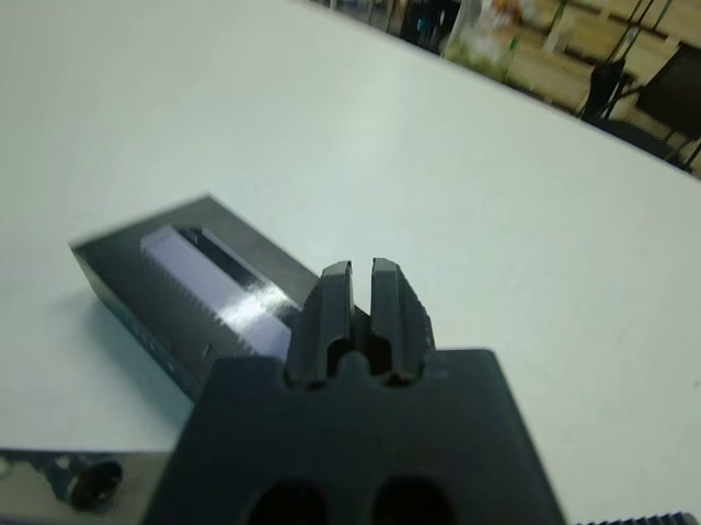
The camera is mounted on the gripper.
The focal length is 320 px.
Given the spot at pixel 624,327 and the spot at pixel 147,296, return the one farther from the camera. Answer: spot at pixel 624,327
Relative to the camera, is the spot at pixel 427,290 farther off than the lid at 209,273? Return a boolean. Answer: True
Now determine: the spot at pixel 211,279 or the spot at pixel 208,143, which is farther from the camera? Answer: spot at pixel 208,143
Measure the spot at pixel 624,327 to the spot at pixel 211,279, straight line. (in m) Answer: 0.21
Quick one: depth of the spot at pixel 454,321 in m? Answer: 0.16
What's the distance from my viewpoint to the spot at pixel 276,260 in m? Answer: 0.12
